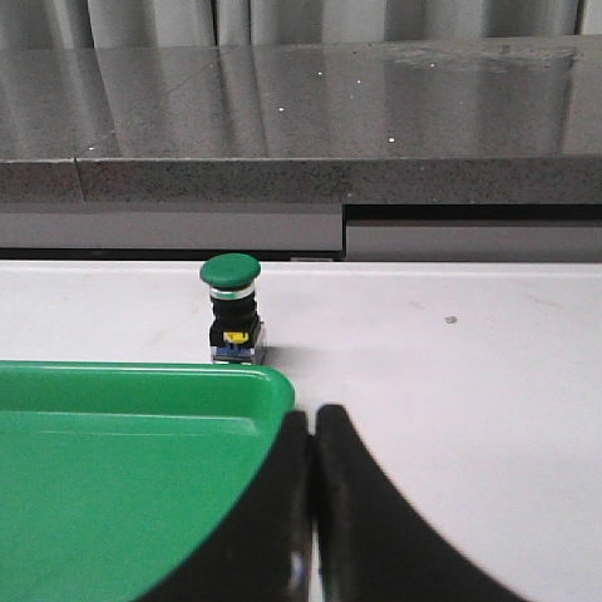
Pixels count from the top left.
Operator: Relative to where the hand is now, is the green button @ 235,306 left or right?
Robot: left
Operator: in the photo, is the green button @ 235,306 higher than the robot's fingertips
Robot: yes
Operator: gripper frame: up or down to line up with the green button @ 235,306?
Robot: down
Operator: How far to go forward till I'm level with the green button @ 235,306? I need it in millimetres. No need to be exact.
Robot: 260
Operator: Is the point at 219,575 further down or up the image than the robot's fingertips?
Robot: down
